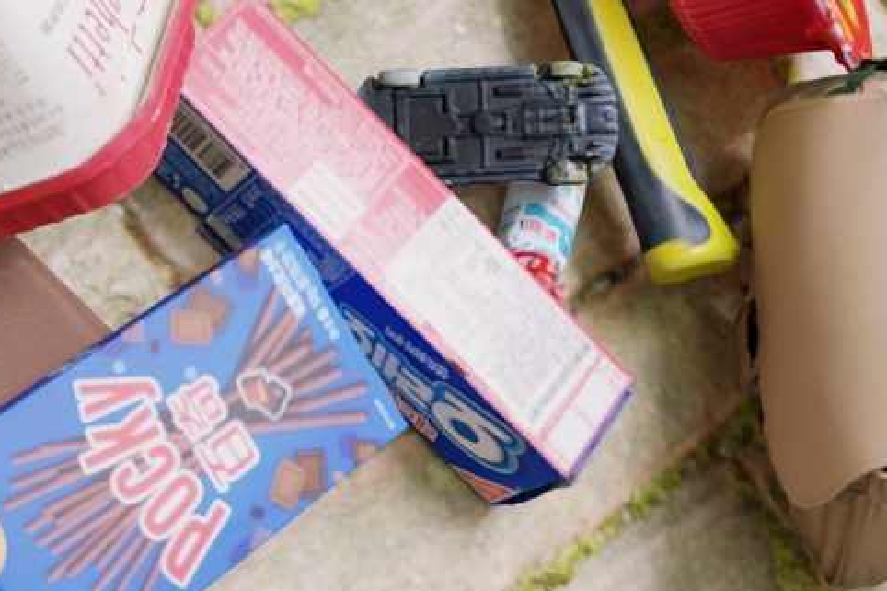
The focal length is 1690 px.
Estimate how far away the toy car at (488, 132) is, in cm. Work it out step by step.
Edges: (363, 100), (617, 97)
Actual size ≈ 9.9 cm
Size in pixels = √((617 - 363)² + (100 - 97)²) = 254 px
Depth = focal length · actual size / size in pixels = 1690 · 9.9 / 254 = 65.9 cm
